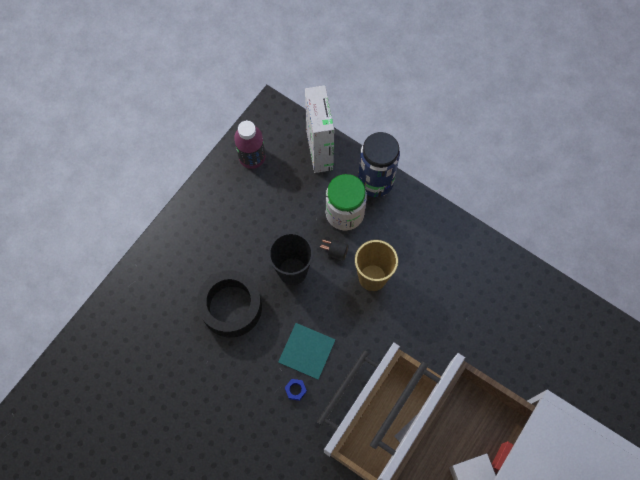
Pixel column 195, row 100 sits 2.33 m from the camera.
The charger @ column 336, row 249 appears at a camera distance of 1.40 m.
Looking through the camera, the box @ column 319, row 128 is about 1.33 m away.
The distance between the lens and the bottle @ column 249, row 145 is 1.40 m.
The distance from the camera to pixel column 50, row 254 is 2.18 m.
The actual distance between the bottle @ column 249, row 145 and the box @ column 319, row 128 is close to 0.15 m.
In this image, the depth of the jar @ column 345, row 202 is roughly 1.35 m.
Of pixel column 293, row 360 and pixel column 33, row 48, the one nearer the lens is pixel column 293, row 360.
